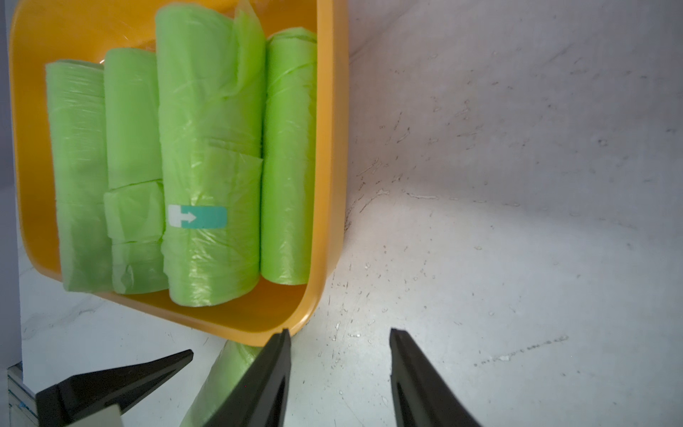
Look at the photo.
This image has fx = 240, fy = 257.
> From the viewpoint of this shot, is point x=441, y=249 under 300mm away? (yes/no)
Yes.
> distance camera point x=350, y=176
184mm.
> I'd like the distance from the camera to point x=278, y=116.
128mm.
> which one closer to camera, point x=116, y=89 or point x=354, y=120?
Point x=116, y=89.
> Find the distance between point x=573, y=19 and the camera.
132mm.
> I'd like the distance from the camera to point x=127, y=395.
200mm.
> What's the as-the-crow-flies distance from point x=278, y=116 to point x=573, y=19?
170mm.
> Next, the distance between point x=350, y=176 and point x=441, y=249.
80mm.
